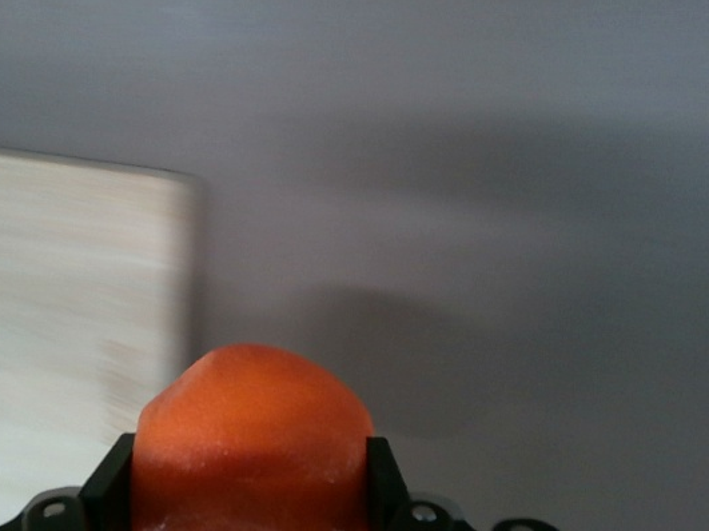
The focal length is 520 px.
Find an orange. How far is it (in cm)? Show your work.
Position in the image: (247, 478)
Edges: (132, 469), (365, 469)
Apparent size = 365 - 132 = 233 px
True size ≈ 6.1 cm
Distance = focal length · true size / apparent size = 520 · 6.1 / 233 = 13.6 cm
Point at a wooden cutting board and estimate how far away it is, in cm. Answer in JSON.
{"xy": [22, 280], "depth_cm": 24.9}
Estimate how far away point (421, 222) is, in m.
0.232
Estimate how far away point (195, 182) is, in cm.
23.6
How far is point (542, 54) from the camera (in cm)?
20.3
